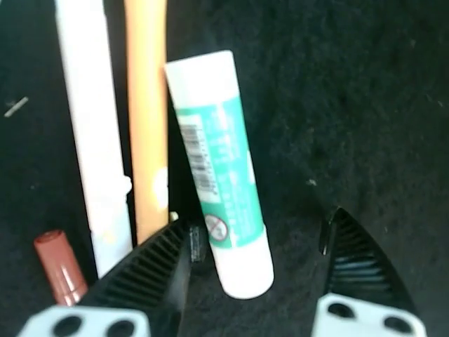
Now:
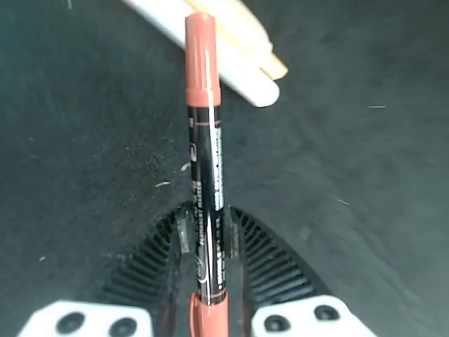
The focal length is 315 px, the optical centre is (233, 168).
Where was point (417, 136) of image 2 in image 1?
out of view
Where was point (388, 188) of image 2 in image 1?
out of view
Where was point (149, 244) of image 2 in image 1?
on the gripper
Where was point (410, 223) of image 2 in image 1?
out of view
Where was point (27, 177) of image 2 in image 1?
out of view
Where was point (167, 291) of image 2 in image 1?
on the gripper
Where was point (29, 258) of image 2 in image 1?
out of view
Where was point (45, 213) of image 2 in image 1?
out of view
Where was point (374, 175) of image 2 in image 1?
out of view
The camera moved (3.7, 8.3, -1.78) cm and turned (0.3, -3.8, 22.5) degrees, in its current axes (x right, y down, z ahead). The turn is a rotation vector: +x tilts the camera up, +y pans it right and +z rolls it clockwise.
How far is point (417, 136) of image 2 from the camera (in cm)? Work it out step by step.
Match in image 1: out of view, so can't triangulate
Depth ≈ 18.6 cm
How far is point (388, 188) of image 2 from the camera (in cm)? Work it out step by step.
Match in image 1: out of view, so can't triangulate
Depth ≈ 19.1 cm
